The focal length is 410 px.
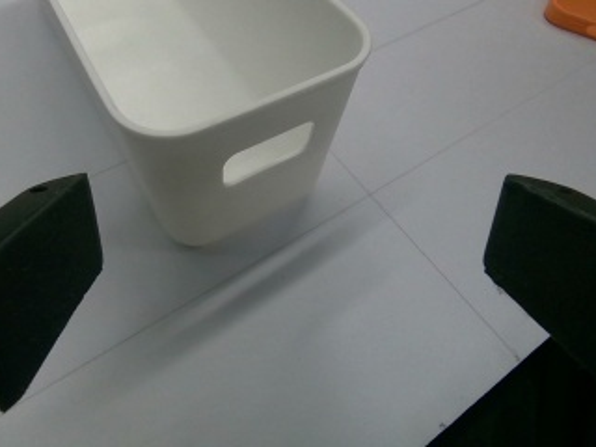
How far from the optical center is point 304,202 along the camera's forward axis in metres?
0.22

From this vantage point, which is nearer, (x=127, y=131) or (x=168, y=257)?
(x=127, y=131)

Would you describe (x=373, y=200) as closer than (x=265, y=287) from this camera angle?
No

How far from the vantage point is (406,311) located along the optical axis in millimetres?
200

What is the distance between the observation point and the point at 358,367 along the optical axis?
0.18m

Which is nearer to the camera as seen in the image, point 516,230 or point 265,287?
point 516,230

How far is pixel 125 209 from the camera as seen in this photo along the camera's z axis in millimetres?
209

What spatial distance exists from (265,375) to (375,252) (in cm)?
8.3

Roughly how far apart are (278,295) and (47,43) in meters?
0.24

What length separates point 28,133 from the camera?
22.6 cm

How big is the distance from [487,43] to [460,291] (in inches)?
7.91

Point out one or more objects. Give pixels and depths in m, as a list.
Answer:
- white bin [216,103]: 0.251 m

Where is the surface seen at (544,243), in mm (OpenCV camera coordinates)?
(47, 4, 81)

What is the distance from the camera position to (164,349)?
0.18 metres

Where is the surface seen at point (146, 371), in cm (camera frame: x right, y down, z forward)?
(-6.7, 6.5, 17.2)

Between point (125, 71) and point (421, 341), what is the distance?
0.24 meters

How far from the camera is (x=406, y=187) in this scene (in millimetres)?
236

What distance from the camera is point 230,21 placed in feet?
0.82
